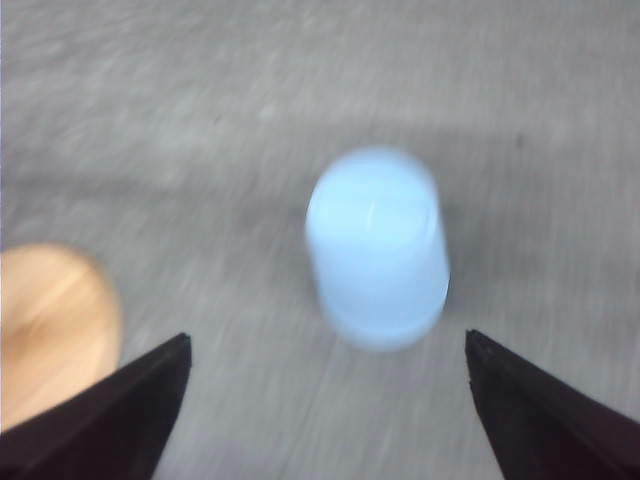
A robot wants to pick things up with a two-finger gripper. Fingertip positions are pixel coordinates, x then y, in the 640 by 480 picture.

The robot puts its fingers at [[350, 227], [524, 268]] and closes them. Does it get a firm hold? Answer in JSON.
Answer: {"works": false, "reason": "finger_hits_object"}

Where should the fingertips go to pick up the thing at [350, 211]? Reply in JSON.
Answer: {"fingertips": [[294, 261], [459, 244]]}

